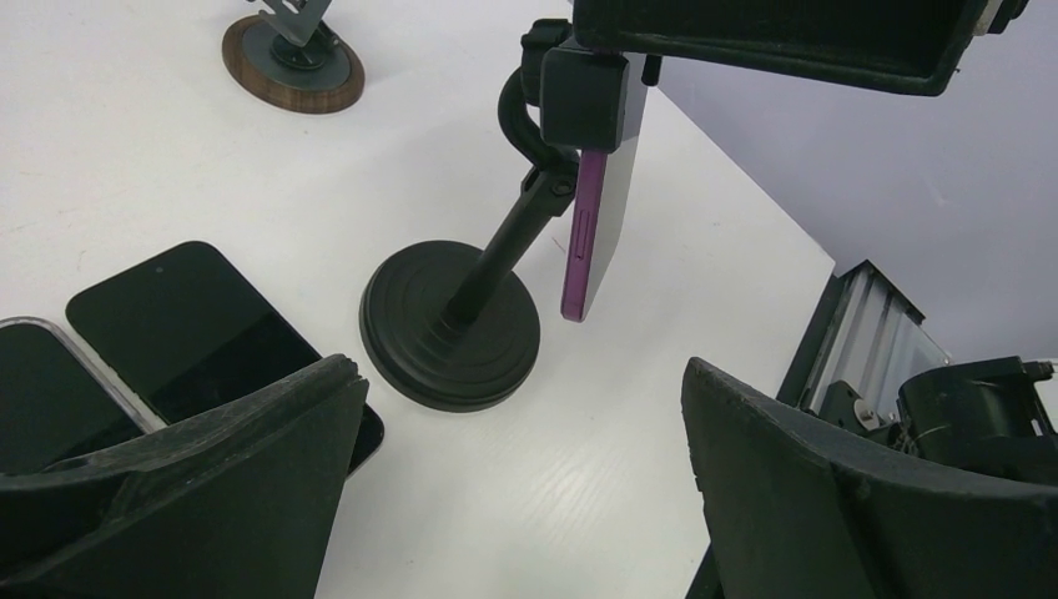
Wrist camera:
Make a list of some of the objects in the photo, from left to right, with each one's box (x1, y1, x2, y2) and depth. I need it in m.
black smartphone: [0, 317, 143, 475]; 0.224 m
black smartphone: [66, 241, 384, 473]; 0.262 m
black phone stand: [221, 0, 366, 114]; 0.371 m
black phone stand: [359, 21, 579, 412]; 0.324 m
purple smartphone: [561, 54, 649, 322]; 0.173 m

